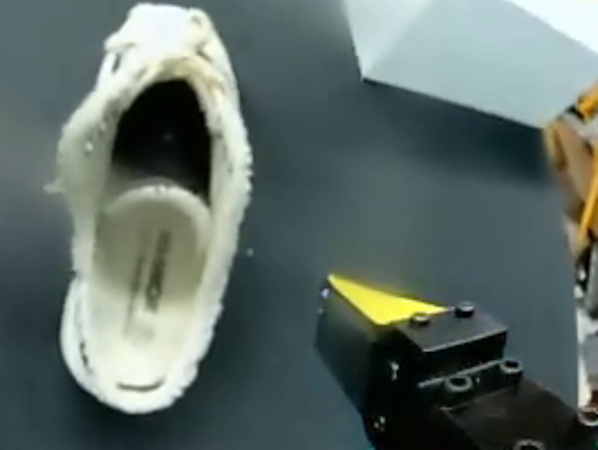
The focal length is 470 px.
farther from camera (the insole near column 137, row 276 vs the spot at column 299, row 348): spot at column 299, row 348
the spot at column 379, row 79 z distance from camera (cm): 43.3
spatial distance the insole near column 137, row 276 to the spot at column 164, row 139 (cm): 7.8
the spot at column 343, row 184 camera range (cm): 37.4
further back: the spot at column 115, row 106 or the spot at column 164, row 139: spot at column 164, row 139
